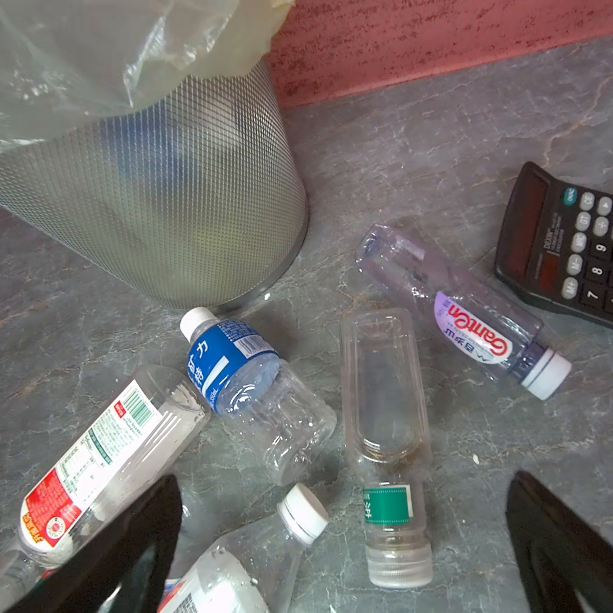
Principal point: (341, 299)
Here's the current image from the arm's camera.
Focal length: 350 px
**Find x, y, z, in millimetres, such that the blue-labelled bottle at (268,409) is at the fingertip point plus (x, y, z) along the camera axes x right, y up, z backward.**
(-50, -26, -158)

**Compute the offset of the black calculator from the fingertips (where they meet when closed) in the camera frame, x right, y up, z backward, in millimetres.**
(212, 86, -188)

